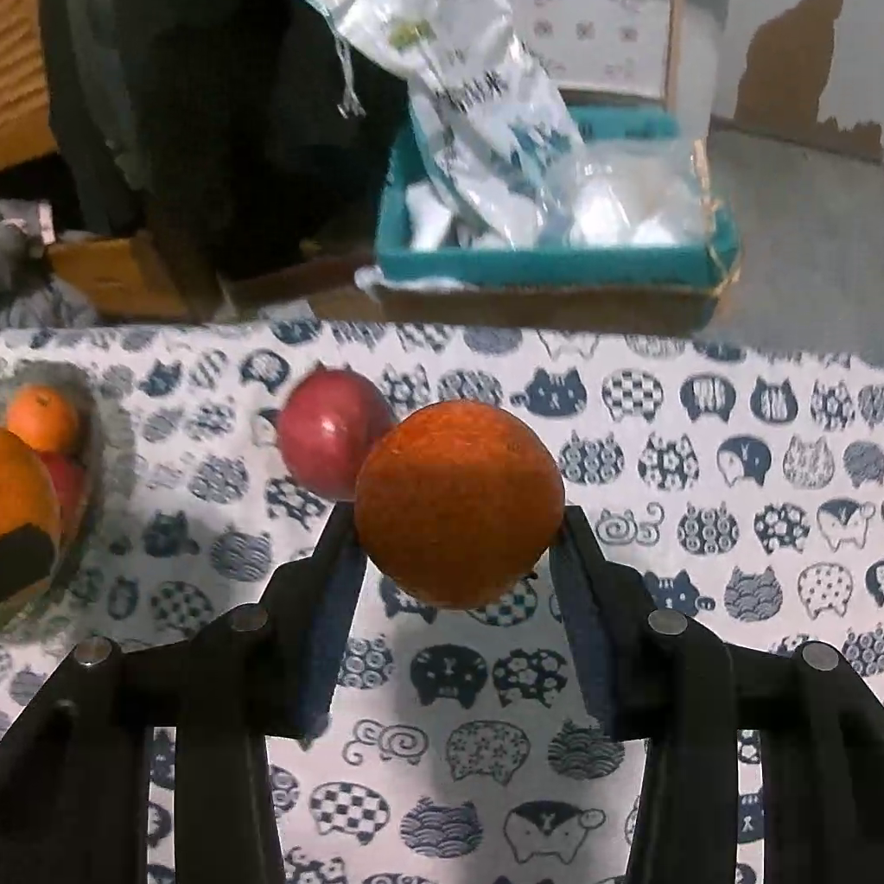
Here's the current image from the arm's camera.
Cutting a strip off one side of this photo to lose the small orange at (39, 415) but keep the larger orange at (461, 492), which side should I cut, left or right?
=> left
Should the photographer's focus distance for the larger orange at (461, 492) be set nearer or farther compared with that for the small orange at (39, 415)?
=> nearer
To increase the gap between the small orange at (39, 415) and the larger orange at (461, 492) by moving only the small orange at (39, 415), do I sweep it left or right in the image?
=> left
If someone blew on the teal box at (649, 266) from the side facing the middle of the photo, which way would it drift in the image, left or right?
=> right
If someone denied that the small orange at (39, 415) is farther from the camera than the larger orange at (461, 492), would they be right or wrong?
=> wrong
